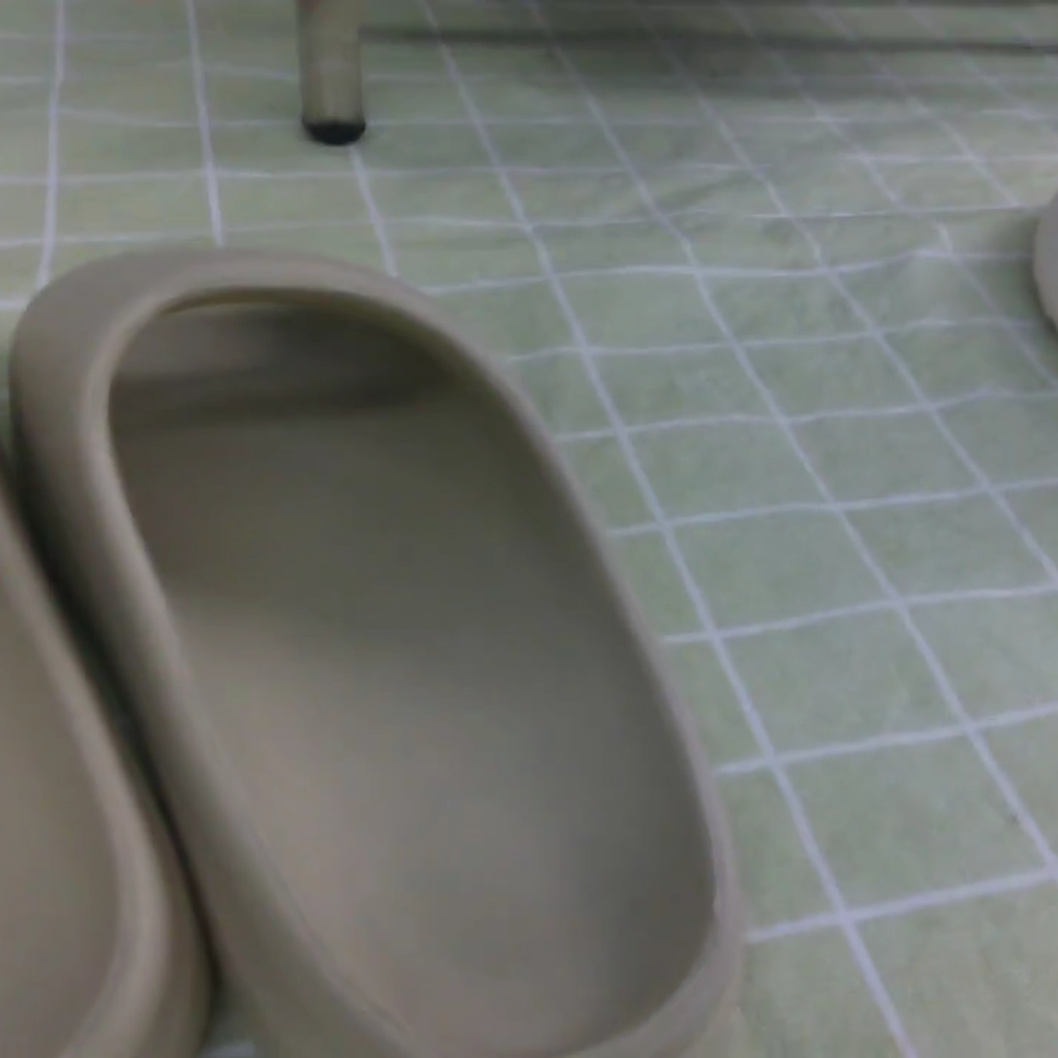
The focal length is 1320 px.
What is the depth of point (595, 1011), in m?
0.213
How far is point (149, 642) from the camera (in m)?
0.227
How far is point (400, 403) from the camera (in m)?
0.310
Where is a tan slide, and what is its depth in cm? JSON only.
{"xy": [347, 589], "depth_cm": 28.0}
